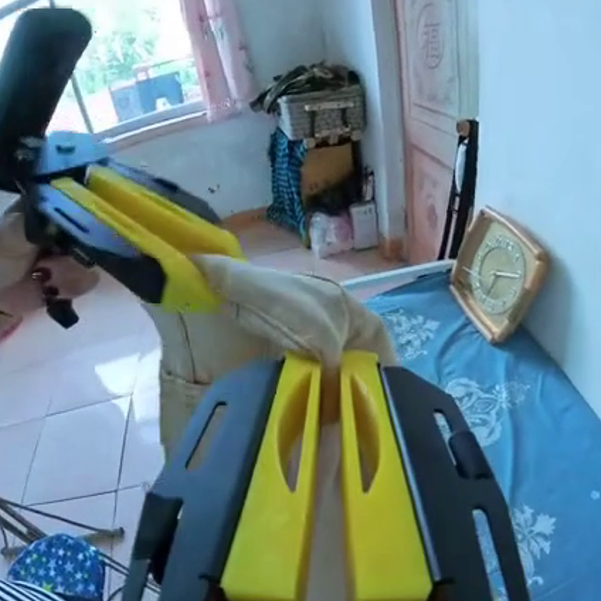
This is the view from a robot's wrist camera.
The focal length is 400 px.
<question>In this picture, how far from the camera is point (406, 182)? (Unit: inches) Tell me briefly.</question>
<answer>100.9 inches from the camera.</answer>
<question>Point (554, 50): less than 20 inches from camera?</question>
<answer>Nope.</answer>
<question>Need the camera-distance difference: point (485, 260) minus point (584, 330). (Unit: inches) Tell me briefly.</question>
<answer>Around 14.8 inches, I think.</answer>
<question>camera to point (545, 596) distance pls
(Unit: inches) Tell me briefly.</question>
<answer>Depth: 23.7 inches.</answer>
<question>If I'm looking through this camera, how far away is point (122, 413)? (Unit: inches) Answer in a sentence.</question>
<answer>The camera is 88.2 inches from point (122, 413).</answer>
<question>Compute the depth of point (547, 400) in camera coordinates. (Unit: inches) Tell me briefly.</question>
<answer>Close to 40.5 inches.</answer>
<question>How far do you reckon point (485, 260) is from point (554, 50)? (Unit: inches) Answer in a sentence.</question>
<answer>My estimate is 29.5 inches.</answer>
